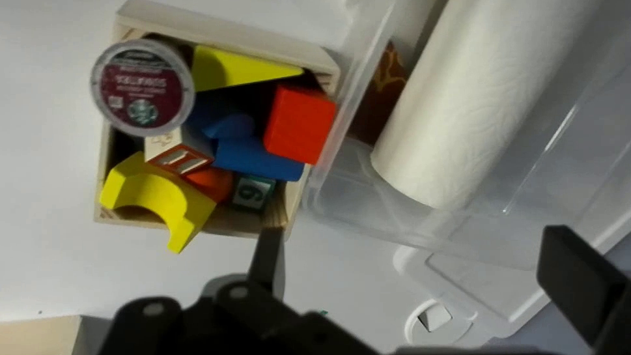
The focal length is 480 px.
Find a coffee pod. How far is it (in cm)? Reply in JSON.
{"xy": [142, 88], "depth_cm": 24.1}
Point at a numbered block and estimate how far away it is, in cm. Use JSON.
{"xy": [253, 192], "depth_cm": 35.1}
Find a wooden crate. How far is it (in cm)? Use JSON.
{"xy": [219, 32], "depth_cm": 28.3}
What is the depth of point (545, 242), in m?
0.157
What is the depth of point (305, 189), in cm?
32.4
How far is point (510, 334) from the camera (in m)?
0.563
